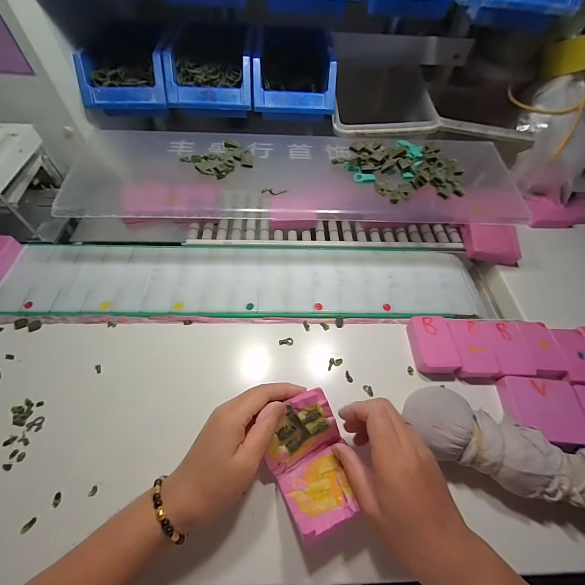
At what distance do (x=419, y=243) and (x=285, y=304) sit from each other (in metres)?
0.260

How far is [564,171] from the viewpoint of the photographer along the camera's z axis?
492 mm

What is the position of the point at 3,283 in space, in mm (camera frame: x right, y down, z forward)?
(-394, -13, 394)

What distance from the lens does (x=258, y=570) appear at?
255 millimetres

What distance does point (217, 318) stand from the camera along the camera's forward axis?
0.382 m

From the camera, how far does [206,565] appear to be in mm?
251

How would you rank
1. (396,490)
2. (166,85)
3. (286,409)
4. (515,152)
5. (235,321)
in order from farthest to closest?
(515,152)
(166,85)
(235,321)
(286,409)
(396,490)

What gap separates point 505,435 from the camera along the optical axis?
0.906ft

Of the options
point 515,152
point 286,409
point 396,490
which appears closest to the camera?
point 396,490

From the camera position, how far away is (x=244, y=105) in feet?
1.428

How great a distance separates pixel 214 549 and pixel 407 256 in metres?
0.424

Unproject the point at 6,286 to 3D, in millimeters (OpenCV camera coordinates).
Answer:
(-387, -8, 391)

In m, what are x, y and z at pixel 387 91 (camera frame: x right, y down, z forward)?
(0.189, -0.400, 0.575)

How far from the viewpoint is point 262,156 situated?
424 mm

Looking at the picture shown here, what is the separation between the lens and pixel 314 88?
46.7cm

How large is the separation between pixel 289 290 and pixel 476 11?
437mm

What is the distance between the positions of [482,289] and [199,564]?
1.634 ft

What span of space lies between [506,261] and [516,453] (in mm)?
315

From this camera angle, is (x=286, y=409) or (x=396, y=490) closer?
(x=396, y=490)

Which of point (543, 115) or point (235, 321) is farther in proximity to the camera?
point (543, 115)

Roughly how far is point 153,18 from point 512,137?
2.149ft

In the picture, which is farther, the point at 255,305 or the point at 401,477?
the point at 255,305

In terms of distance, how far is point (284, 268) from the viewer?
16.94 inches
